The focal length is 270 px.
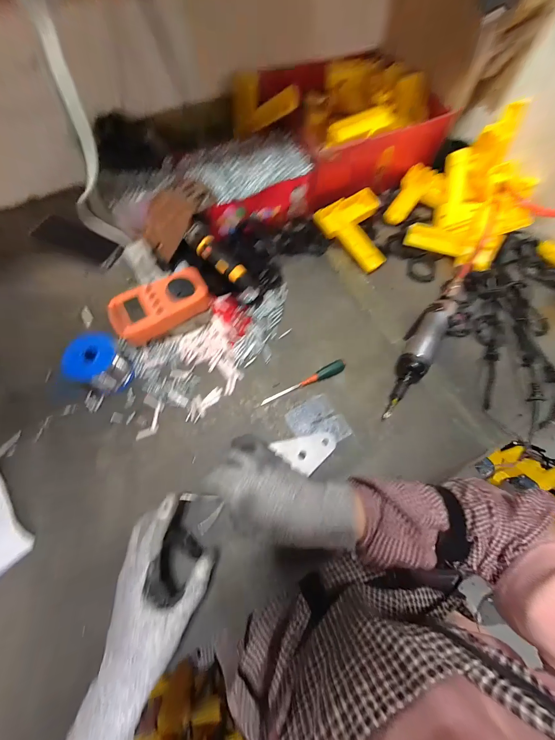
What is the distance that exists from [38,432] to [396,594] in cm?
51.8

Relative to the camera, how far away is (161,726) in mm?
653

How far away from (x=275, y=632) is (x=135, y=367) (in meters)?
0.443

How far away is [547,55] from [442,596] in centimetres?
80.0

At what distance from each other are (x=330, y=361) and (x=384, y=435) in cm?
13.1

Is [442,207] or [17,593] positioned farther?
[442,207]

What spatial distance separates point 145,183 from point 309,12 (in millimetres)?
522

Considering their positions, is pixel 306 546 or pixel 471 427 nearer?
pixel 306 546

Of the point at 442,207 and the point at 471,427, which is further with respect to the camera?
the point at 442,207

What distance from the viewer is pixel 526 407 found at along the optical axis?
0.397 m

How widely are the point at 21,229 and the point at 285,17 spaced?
0.686 meters

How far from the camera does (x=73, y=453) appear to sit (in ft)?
1.167

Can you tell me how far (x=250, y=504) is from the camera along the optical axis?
26.5 cm

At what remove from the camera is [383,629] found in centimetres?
23.7

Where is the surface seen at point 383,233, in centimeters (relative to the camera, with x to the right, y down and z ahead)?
(20.4, -26.3, 52.3)

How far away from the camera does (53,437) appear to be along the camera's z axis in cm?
35.9

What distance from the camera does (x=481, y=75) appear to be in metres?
0.461

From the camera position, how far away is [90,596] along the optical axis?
310 mm

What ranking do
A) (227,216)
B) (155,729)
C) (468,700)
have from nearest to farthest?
1. (468,700)
2. (227,216)
3. (155,729)

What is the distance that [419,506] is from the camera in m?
0.263

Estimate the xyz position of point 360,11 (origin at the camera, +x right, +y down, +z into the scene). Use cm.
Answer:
(16.4, -70.7, 53.6)

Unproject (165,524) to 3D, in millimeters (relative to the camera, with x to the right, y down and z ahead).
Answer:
(-114, 158, 277)

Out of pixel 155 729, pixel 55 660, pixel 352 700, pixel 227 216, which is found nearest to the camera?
pixel 352 700
